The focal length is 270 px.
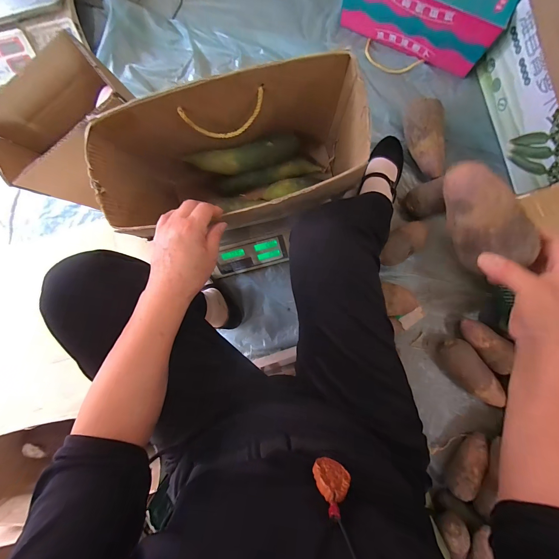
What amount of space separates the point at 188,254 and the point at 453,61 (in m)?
0.774

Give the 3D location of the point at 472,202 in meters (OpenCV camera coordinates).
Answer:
(0.199, -0.079, 0.284)

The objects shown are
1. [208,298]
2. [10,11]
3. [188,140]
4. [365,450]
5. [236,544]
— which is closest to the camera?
[236,544]

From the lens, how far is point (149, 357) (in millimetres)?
304

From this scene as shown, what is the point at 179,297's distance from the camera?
0.305 metres

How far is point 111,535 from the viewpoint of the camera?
0.238 m

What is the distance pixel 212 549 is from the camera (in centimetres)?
18.5

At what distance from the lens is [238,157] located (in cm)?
51.4

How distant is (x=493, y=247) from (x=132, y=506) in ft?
1.484

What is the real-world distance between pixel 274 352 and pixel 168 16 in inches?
36.68

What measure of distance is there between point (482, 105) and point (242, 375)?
849 mm

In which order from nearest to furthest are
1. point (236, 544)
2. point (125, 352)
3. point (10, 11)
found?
point (236, 544) → point (125, 352) → point (10, 11)

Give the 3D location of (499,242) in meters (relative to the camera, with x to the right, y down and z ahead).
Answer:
(0.231, -0.039, 0.288)

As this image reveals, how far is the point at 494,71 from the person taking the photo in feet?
2.041

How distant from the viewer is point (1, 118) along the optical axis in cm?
53.6

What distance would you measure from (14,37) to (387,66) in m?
0.936

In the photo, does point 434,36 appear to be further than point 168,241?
Yes

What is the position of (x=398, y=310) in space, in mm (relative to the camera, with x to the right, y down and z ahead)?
(284, 75, 652)

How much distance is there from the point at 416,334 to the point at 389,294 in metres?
0.152

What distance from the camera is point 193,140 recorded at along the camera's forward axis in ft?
1.507

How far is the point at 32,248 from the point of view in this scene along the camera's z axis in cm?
79.7

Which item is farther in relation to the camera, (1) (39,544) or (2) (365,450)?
(2) (365,450)
